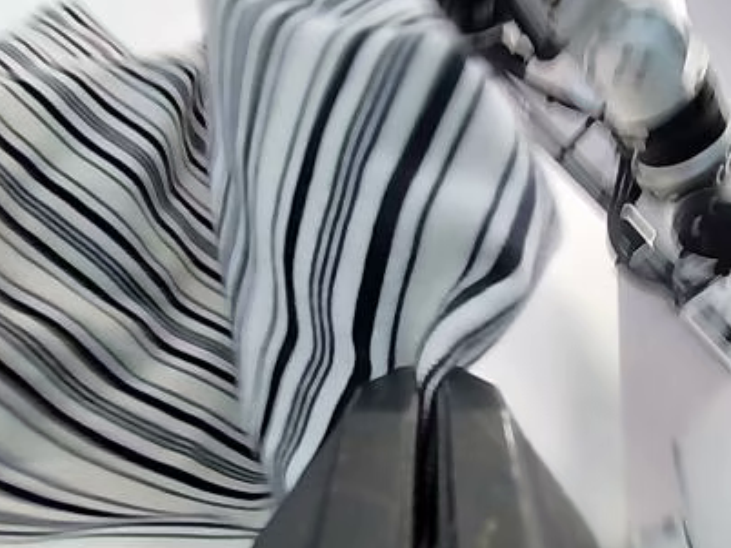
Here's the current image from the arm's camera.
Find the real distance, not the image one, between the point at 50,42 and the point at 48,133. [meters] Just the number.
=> 0.057
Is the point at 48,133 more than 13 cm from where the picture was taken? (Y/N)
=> Y.
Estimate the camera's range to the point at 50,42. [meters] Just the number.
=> 0.240
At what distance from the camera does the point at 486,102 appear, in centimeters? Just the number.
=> 9.7
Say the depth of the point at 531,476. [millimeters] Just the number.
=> 63
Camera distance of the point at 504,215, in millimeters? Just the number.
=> 95
